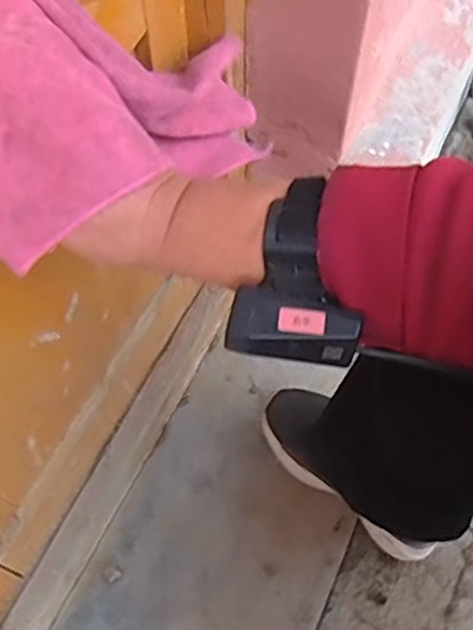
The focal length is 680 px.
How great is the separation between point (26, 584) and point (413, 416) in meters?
0.50

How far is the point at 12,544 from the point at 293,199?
20.73 inches

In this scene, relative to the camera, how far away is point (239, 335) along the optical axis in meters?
0.37

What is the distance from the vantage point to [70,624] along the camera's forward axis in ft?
2.56

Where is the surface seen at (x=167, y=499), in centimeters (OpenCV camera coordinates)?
(-8.7, 23.3, 85.4)

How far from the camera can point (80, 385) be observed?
72.5 cm

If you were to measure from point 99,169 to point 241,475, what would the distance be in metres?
0.58

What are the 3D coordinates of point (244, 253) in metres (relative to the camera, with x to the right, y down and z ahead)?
(0.004, -0.033, 0.377)

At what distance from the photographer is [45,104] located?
0.36 metres

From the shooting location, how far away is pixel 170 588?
79.7 cm

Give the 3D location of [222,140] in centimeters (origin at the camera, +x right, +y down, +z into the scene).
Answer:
(-1.1, -14.4, 57.3)

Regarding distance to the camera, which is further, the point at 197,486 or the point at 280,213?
the point at 197,486

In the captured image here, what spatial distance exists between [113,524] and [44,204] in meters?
0.57

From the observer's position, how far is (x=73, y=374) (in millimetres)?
692

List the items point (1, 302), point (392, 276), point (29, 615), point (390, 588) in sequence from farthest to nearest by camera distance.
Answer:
point (390, 588), point (29, 615), point (1, 302), point (392, 276)

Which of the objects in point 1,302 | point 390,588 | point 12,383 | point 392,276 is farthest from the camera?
point 390,588

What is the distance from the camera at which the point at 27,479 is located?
676 mm

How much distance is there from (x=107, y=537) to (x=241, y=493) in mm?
173

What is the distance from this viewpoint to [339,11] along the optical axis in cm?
59.5

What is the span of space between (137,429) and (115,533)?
12.9 centimetres

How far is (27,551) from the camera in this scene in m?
0.75

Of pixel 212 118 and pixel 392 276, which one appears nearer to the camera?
pixel 392 276

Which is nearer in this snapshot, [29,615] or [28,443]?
[28,443]
